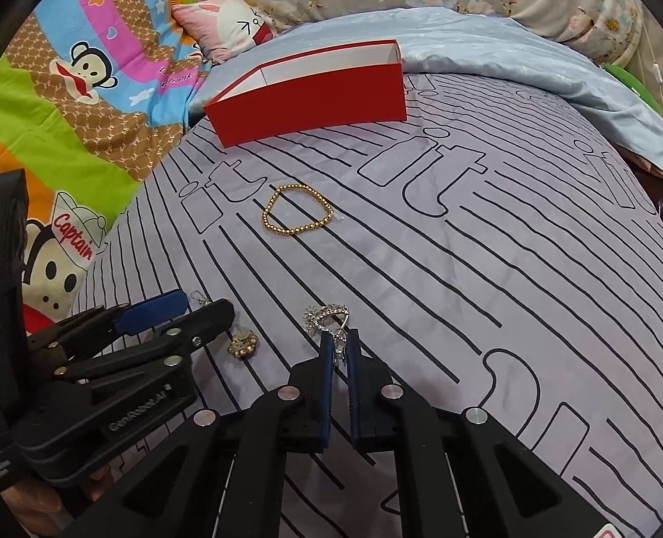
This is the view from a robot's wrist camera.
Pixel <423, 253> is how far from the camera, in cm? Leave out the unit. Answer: 15.6
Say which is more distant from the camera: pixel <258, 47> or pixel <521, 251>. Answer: pixel <258, 47>
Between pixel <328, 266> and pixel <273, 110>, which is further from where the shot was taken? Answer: pixel <273, 110>
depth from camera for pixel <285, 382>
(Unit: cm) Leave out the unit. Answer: 13.3
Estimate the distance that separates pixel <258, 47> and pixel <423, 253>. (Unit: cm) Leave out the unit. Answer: 101.5
